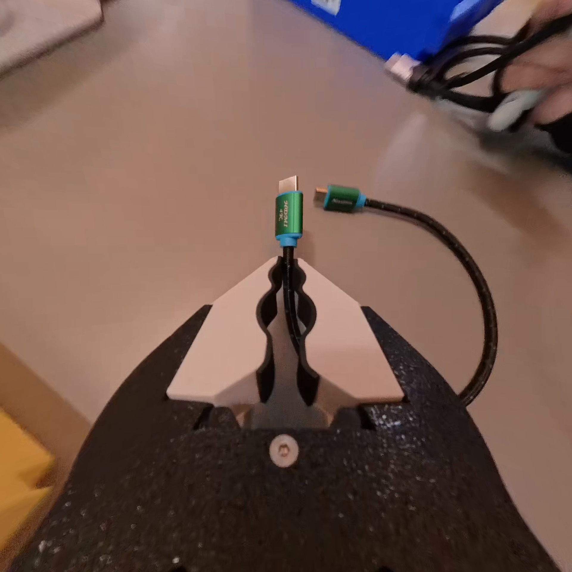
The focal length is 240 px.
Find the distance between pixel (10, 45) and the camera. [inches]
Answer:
9 in
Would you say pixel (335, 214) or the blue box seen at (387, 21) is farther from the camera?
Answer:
the blue box seen at (387, 21)
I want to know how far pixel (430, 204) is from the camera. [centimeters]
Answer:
22 cm
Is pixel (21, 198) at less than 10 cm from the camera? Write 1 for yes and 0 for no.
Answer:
0
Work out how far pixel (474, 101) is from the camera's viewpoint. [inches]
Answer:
10 in
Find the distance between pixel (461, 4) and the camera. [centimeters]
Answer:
24 cm
